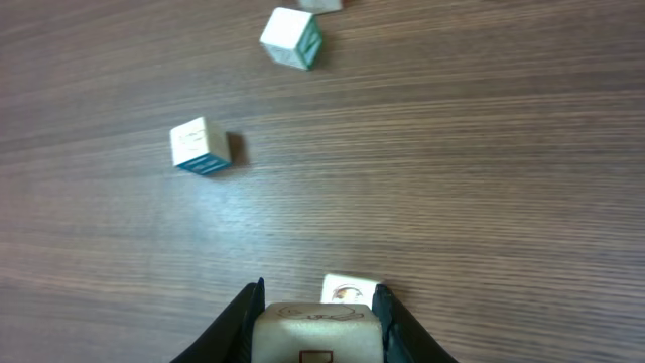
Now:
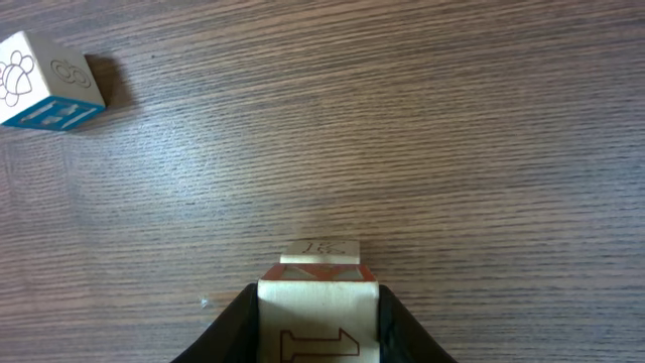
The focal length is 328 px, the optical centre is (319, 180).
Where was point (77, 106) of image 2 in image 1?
[216, 161]
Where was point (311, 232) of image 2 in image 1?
[350, 268]
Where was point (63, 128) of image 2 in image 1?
[202, 173]
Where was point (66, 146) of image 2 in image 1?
[199, 185]
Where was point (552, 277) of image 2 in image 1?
[534, 333]
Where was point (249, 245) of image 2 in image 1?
[305, 270]
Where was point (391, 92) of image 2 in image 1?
[418, 178]
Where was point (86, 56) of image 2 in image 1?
[226, 133]
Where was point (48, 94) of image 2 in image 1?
[206, 152]
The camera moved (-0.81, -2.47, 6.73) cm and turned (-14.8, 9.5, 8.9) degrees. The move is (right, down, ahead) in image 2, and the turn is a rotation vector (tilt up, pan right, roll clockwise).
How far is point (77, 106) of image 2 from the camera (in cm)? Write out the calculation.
Match in image 1: (216, 161)
Lens distortion: small
Without the rotation = (216, 161) rotated by (14.8, -9.5, -8.9) degrees = (137, 91)
Disparity in x = 137 - 77 = 60 px
Pixels from centre = 137 - 319 = -182 px
Depth = (focal length * move right - pixels from centre * move ahead) / disparity = (328 * (-0.81) - (-182) * 6.73) / 60 = (-265.68 - (-1224.86)) / 60 = 959.18 / 60 = 16.0 cm
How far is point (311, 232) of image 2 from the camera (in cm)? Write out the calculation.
Match in image 1: (350, 268)
Lens distortion: small
Without the rotation = (350, 268) rotated by (14.8, -9.5, -8.9) degrees = (302, 180)
Disparity in y = 180 - 232 = -52 px
Pixels from centre = 180 - 180 = 0 px
Depth = (focal length * move down - pixels from centre * move ahead) / disparity = (328 * (-2.47) - 0 * 6.73) / (-52) = (-810.16 - 0) / (-52) = -810.16 / (-52) = 15.6 cm
